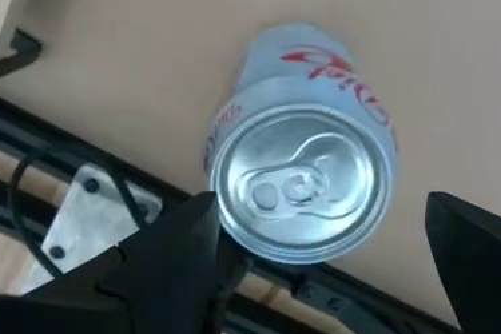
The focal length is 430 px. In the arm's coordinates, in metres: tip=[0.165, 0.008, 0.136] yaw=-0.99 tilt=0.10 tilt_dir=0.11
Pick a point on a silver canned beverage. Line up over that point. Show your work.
Silver canned beverage: at (301, 147)
Where the gripper would land: (321, 208)
Gap right in the image ≈ -0.006 m
Gap up in the image ≈ 0.017 m
Image right, in the arm's axes = (cos(yaw), sin(yaw)) = (cos(-0.99), sin(-0.99)) = (0.549, -0.836)
Image up, in the arm's axes = (-sin(yaw), cos(yaw)) = (0.836, 0.549)
Move = gap right × image right + gap up × image up = -0.006 × (0.549, -0.836) + 0.017 × (0.836, 0.549) = (0.011, 0.014) m
Target = tip + move = (0.165, 0.008) + (0.011, 0.014) = (0.176, 0.022) m
Distance to move = √(0.011² + 0.014²) = 0.018 m
Already lined up (within 0.02 m)? 0.018 < 0.02, so yes
